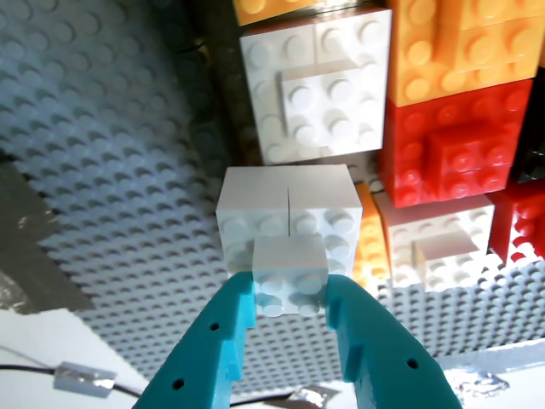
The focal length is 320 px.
**Question:** Not the pixel distance, the real one: how far is point (55,161) from point (378,344)? Answer in a sentence.
**Answer:** The direct distance between point (55,161) and point (378,344) works out to 113 mm.

**Question:** Straight-line distance, point (350,263) to point (298,63)? Answer in a sentence.
**Answer:** The estimated distance from point (298,63) to point (350,263) is 63 mm.

**Question:** Can you tell how far point (381,80) is from the camera? Answer in a sentence.
**Answer:** In camera coordinates, point (381,80) has a depth of 73 mm.

**Question:** whats closer to the camera point (474,143) or point (55,161)
Answer in a sentence.
**Answer:** Comparing point (474,143) and point (55,161), the smaller distance from the camera belongs to point (474,143).

**Question:** Depth to point (350,263), please. Answer in a sentence.
**Answer:** Point (350,263) is at a depth of 104 mm.

**Question:** I'd like the distance from the camera to point (204,37). Answer in a sentence.
**Answer:** The range from the camera to point (204,37) is 83 mm.

**Question:** Point (378,344) is how far from the camera? Answer in a sentence.
**Answer:** The range from the camera to point (378,344) is 76 mm.

